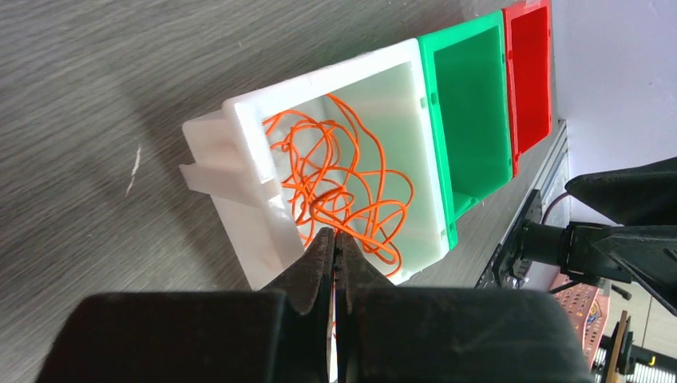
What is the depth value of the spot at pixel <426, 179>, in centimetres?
21.2 centimetres
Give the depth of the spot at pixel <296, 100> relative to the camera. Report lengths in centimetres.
13.4 centimetres
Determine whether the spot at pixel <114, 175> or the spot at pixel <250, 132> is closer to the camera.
the spot at pixel <250, 132>
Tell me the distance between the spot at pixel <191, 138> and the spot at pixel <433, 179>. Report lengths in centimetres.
14.1 centimetres
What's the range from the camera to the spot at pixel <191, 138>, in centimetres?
17.4 centimetres
